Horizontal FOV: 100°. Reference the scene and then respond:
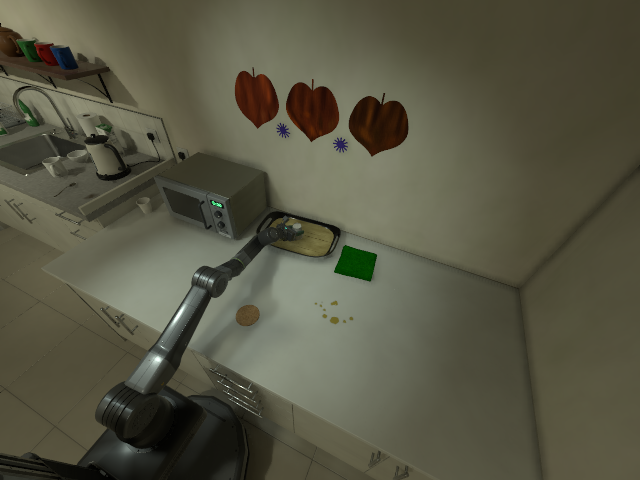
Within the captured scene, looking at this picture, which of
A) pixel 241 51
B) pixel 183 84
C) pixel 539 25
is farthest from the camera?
pixel 183 84

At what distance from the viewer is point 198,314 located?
0.928m

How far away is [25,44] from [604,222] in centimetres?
274.7

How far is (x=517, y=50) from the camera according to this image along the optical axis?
2.619 ft

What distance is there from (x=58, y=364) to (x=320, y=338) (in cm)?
182.4

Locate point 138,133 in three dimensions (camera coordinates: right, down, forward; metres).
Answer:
(-1.183, -0.694, 1.739)

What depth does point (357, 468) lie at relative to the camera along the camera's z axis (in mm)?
1321

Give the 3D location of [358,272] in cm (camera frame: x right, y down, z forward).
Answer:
(19.2, 16.2, 132.8)

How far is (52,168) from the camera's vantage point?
1530mm

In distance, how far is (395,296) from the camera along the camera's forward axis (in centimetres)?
124.7

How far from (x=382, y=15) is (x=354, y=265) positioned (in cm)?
99.2

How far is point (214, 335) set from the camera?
1.069 m

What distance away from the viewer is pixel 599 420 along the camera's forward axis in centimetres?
69.5

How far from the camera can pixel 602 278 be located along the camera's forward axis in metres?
0.840

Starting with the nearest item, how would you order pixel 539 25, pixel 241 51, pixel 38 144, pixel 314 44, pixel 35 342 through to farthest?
1. pixel 539 25
2. pixel 314 44
3. pixel 241 51
4. pixel 35 342
5. pixel 38 144

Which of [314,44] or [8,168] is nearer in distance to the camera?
[314,44]

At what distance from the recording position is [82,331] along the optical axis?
6.111 ft

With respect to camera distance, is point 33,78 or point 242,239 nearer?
point 242,239

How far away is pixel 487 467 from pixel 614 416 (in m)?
0.372

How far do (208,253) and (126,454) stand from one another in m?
0.810

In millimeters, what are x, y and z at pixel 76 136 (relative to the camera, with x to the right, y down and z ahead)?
(-1792, -762, 1965)

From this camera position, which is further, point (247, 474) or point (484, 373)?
point (247, 474)

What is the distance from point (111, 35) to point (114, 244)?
1.062 meters
